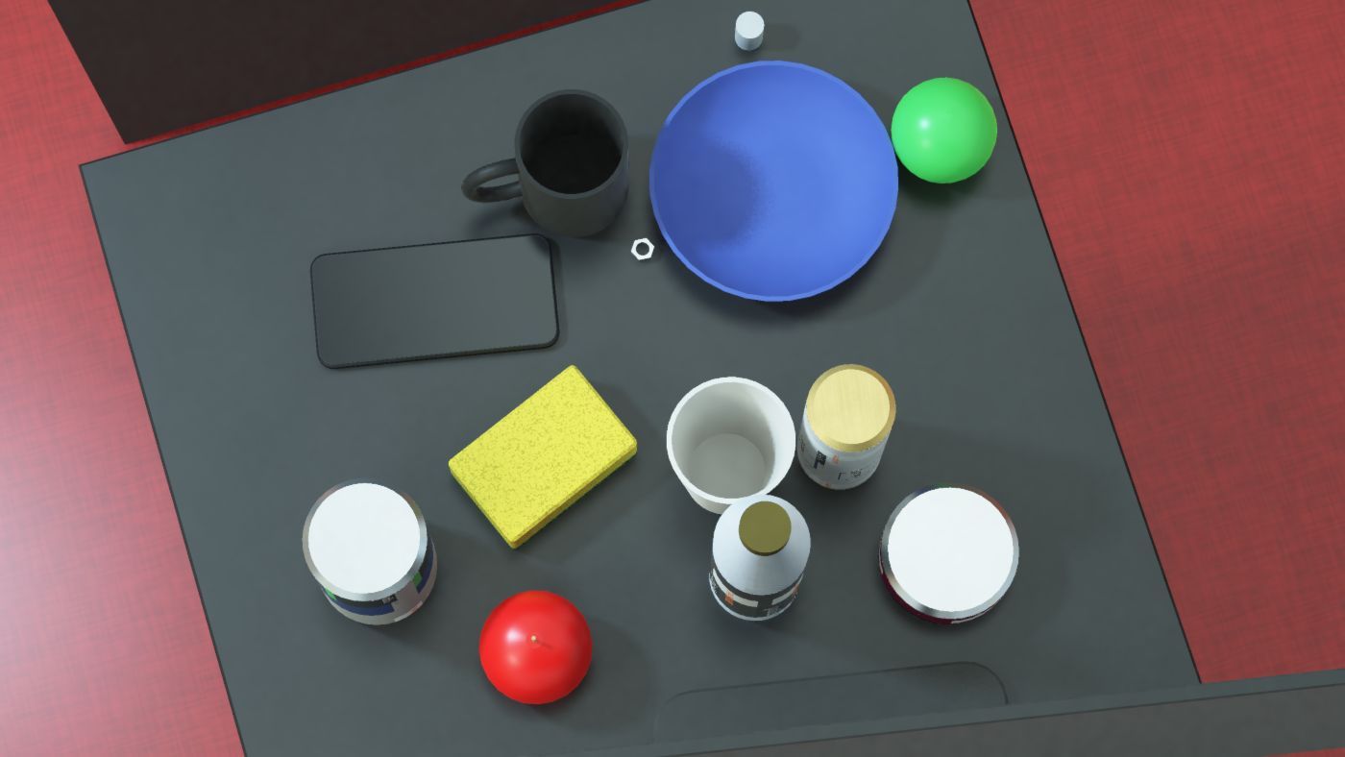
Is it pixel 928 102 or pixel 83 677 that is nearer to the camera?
pixel 928 102

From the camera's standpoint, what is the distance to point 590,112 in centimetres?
212.7

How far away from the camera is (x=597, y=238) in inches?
85.52

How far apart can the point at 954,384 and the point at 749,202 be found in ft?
0.573

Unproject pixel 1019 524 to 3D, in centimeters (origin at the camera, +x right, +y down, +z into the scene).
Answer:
(21.8, 9.1, 213.6)

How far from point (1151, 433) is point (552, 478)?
2.732ft

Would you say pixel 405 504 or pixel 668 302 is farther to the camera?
pixel 668 302

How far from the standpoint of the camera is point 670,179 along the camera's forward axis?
216.1cm

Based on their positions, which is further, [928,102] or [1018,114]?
[1018,114]

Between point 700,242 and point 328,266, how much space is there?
236 millimetres

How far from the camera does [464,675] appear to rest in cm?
211.3

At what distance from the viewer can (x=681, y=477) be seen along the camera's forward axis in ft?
6.671

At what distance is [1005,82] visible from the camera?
285.5 cm

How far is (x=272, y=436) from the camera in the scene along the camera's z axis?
7.033 ft

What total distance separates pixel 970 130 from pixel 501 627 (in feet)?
1.396

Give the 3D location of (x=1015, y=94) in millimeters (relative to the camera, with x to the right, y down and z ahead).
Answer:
(287, -237, 2853)

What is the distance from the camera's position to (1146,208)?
2.833 metres
